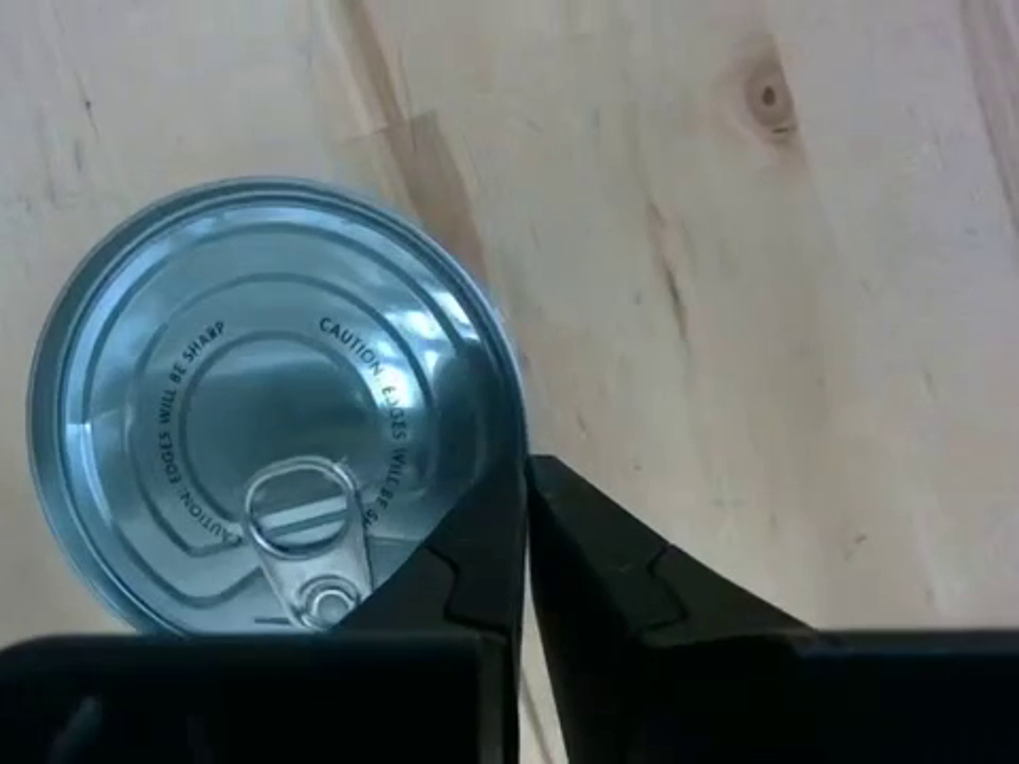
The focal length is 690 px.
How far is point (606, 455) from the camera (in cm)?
14.1
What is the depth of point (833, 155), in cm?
13.0
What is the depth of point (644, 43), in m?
0.13
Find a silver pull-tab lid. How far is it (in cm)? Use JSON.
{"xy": [302, 506], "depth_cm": 12.0}
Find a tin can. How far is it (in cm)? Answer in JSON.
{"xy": [274, 395], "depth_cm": 12.1}
